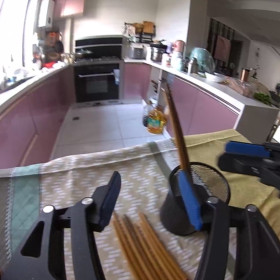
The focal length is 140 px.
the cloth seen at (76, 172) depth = 27.0 cm
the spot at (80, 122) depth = 185.8 cm
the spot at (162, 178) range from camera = 28.7 cm
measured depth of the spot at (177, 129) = 17.2 cm
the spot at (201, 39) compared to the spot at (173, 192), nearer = the spot at (173, 192)
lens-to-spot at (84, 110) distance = 217.0 cm
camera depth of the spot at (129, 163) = 31.1 cm
